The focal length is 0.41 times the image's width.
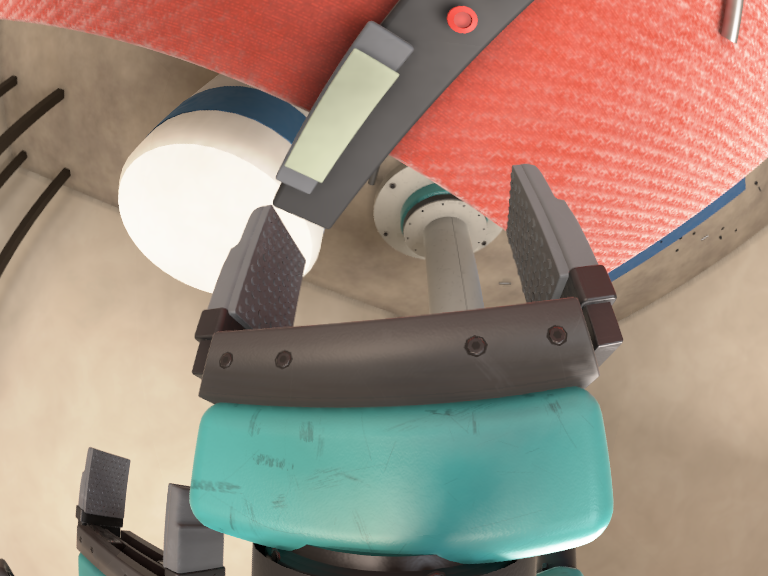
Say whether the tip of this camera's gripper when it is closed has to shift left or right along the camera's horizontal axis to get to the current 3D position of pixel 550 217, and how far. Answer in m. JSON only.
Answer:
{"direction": "right", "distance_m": 0.046}

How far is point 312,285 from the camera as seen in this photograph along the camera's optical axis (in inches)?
65.12

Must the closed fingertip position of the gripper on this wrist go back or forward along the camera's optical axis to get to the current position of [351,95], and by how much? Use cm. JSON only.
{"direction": "forward", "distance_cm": 3.1}

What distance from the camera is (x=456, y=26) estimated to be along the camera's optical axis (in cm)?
12.1

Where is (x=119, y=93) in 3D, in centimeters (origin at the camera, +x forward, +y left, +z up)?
(70.0, 95.5, 70.2)

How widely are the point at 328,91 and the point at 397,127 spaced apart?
52 millimetres

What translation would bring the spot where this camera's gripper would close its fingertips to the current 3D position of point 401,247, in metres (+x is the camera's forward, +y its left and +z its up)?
(1.221, -0.071, 0.144)

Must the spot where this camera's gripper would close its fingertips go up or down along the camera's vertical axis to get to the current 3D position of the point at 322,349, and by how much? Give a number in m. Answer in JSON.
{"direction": "down", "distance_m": 0.043}

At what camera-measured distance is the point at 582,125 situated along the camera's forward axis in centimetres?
18.7

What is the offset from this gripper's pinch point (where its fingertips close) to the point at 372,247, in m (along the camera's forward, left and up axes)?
(1.292, 0.056, 0.153)

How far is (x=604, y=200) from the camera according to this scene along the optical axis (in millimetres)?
244

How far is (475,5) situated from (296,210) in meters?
0.199

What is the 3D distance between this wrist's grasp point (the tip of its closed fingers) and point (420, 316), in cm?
6.9

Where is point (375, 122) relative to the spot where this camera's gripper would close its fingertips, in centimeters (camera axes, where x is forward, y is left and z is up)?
(5.7, 1.0, 7.7)

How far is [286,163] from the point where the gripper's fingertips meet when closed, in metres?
0.114

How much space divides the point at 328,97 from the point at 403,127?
5.3 cm

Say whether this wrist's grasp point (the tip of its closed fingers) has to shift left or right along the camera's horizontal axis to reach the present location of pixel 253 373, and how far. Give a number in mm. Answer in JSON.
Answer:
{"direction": "left", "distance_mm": 36}

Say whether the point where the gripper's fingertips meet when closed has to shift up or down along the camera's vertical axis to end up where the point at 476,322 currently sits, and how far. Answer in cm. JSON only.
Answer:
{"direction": "down", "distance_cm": 3.7}

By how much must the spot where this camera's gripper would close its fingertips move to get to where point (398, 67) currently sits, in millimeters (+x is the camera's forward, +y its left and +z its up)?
(19, -4, 94)

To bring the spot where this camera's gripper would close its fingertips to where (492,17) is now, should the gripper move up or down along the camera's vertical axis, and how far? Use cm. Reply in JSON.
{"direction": "up", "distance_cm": 12.0}
